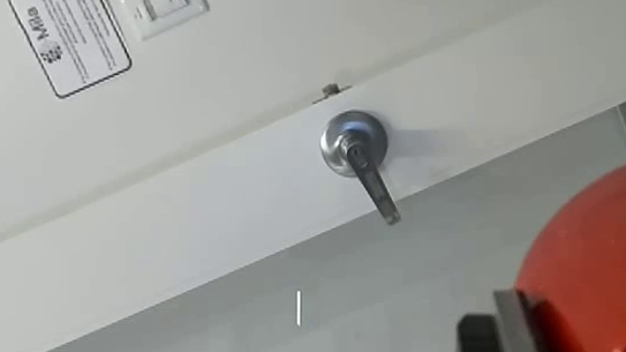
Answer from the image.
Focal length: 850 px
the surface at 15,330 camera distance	1.35 metres
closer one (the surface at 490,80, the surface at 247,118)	the surface at 490,80
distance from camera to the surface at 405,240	1.54 metres
